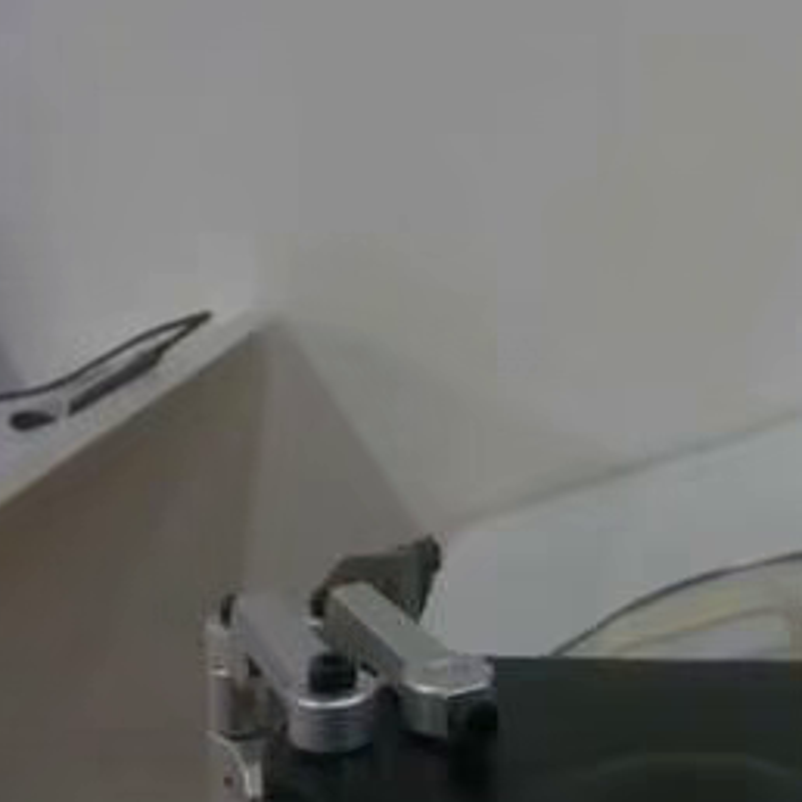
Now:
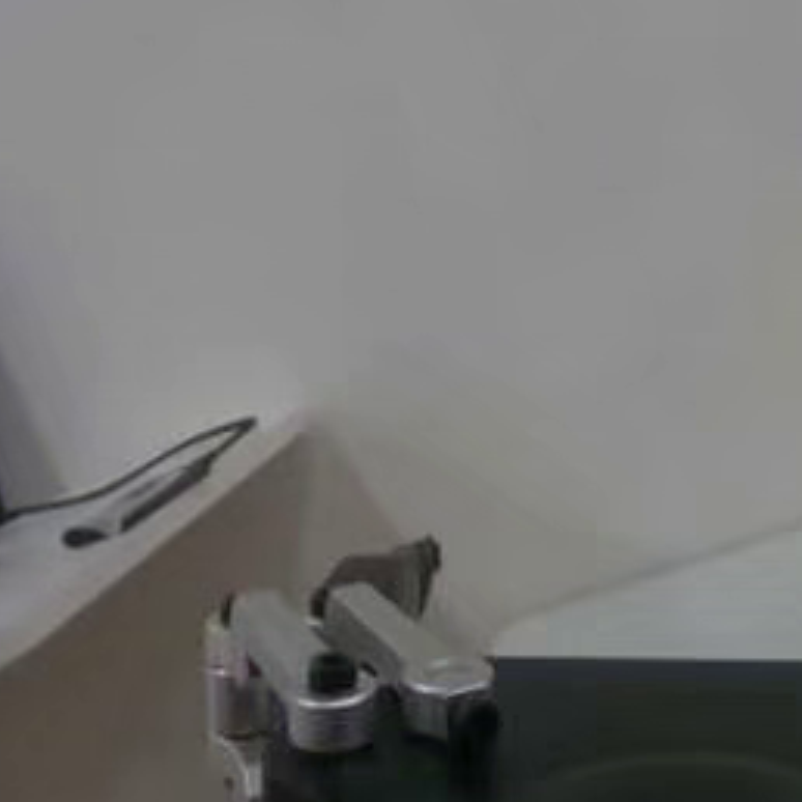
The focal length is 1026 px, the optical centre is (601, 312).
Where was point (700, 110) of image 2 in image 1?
[666, 4]
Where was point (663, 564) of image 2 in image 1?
[620, 464]
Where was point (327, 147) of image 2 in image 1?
[284, 36]
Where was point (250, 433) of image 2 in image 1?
[203, 326]
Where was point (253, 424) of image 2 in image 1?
[207, 318]
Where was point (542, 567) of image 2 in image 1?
[500, 466]
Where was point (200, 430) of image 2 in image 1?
[155, 324]
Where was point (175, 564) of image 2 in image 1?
[133, 459]
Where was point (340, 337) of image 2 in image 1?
[298, 232]
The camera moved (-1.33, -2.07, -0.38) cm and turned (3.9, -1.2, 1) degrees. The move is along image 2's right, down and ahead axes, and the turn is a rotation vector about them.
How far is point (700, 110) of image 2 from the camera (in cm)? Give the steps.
Match in image 1: (666, 4)
Lens distortion: small
Without the rotation = (666, 4) rotated by (-3.9, 1.2, -1) degrees = (682, 77)
Disparity in y = 77 - 110 = -33 px
Pixels from centre = 77 - 312 = -235 px
Depth = (focal length × move down - pixels from centre × move ahead) / disparity = (1026 × (-2.07) - (-235) × (-0.38)) / (-33) = (-2123.82 - 89.3) / (-33) = -2213.12 / (-33) = 67.1 cm
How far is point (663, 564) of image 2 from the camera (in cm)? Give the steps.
Match in image 1: (620, 464)
Lens distortion: small
Without the rotation = (620, 464) rotated by (-3.9, 1.2, -1) degrees = (645, 536)
Disparity in y = 536 - 564 = -28 px
Pixels from centre = 536 - 312 = 224 px
Depth = (focal length × move down - pixels from centre × move ahead) / disparity = (1026 × (-2.07) - 224 × (-0.38)) / (-28) = (-2123.82 - (-85.12)) / (-28) = -2038.7 / (-28) = 72.8 cm
